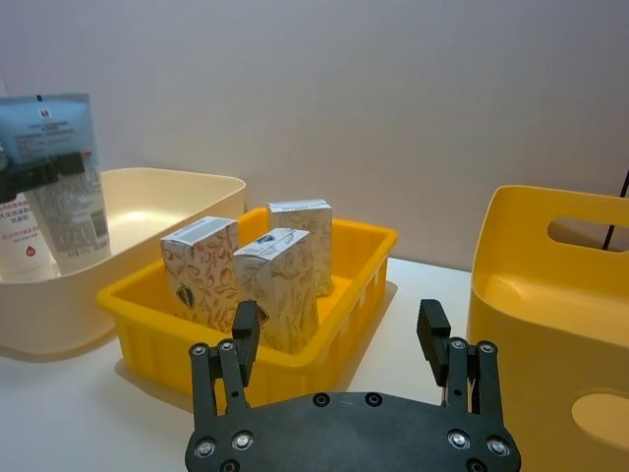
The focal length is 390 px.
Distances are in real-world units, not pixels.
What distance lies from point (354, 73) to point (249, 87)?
14.9cm

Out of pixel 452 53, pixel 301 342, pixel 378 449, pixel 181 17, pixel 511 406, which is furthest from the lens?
pixel 181 17

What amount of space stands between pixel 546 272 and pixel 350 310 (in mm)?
285

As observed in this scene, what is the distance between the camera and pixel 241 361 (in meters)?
0.15

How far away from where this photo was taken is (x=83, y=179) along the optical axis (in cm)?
35.1

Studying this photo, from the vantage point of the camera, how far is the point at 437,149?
0.46 m

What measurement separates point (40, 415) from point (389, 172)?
41.8 centimetres

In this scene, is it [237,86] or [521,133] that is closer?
[521,133]

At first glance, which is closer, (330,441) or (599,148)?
(330,441)

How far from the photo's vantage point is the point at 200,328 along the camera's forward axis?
0.830ft

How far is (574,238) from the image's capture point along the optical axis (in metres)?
0.43

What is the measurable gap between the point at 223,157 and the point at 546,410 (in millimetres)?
508

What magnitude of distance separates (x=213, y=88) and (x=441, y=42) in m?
0.31

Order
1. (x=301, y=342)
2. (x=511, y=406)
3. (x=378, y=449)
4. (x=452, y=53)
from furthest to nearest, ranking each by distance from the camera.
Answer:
1. (x=452, y=53)
2. (x=301, y=342)
3. (x=511, y=406)
4. (x=378, y=449)

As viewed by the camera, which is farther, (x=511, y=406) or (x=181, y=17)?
(x=181, y=17)

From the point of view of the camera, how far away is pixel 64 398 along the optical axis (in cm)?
29.0

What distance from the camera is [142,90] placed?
59.6 centimetres

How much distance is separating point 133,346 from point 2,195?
0.16 m

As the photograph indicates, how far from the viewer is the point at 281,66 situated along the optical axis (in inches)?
19.44

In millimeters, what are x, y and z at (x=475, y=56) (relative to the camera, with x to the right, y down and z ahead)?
(169, -191, 408)

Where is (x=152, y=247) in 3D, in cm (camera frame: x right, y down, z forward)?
(-15.8, 1.1, 37.4)

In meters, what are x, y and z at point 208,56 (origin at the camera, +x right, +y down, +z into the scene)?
(-0.148, -0.247, 0.529)

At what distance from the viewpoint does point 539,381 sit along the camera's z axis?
19.6 centimetres
